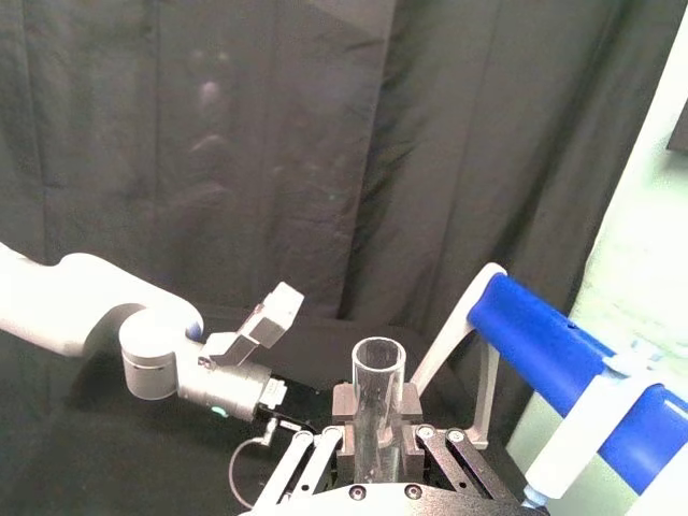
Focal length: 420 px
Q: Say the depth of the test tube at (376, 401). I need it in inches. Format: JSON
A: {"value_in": 6.0}
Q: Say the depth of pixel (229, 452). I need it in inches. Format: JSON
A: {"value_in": 20.2}
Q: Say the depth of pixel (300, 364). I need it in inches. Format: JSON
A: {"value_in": 29.2}
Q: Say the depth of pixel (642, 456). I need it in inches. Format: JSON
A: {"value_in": 11.8}
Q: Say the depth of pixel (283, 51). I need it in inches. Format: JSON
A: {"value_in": 28.7}
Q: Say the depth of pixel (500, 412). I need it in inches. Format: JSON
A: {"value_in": 41.4}
